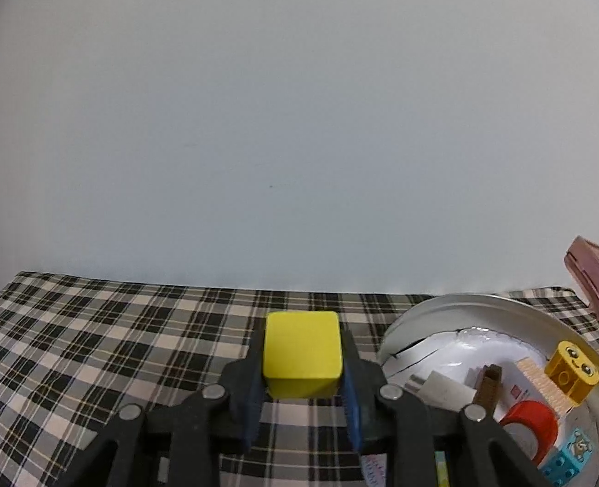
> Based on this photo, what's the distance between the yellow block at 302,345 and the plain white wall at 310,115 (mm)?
About 274 mm
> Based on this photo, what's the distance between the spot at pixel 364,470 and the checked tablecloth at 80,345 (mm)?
About 312 mm
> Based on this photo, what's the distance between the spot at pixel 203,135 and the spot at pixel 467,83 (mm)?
About 340 mm
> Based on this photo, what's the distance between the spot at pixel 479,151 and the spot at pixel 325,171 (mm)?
About 212 mm
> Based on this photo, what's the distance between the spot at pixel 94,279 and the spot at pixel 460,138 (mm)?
About 579 mm
